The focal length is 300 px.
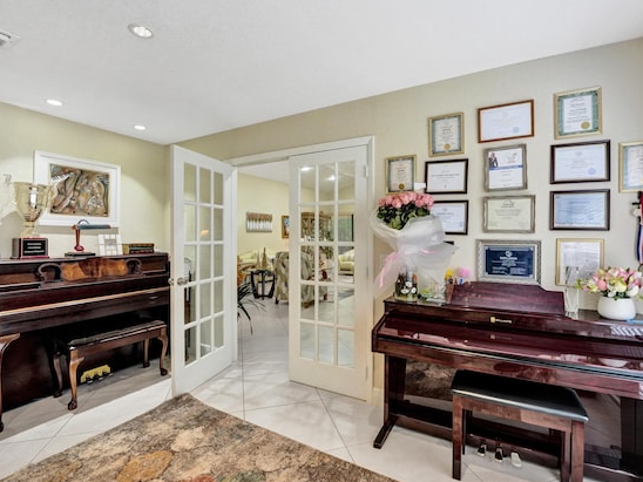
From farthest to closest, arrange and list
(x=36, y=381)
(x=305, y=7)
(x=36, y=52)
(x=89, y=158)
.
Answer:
(x=89, y=158) > (x=36, y=381) > (x=36, y=52) > (x=305, y=7)

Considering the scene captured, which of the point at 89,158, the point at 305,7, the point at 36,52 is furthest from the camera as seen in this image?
the point at 89,158

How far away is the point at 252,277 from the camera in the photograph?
6.15m

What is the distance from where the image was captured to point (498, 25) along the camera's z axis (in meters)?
1.60

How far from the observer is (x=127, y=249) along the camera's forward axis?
3229 mm

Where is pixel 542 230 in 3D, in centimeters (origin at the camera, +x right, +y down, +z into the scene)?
(140, -7, 187)

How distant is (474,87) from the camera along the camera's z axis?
6.81ft

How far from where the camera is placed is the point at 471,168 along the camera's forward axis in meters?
2.09

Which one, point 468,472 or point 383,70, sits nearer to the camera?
point 468,472

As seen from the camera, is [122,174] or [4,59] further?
[122,174]

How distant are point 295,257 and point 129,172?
2.24 metres

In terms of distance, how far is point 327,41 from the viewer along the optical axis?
5.77 feet

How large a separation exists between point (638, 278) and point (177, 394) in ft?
10.4

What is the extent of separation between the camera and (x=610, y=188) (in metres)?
1.71

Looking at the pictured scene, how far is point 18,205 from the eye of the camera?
8.58ft

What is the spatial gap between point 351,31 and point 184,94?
1.47 m

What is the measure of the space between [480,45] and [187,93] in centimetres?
210

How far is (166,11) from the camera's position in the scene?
5.06 feet

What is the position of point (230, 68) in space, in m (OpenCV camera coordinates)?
(-0.61, -1.16, 2.06)

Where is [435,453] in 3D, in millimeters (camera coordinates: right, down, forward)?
(715, 1323, 1856)

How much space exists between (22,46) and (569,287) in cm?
353

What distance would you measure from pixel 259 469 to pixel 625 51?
10.4ft

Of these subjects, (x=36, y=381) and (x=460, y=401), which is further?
(x=36, y=381)
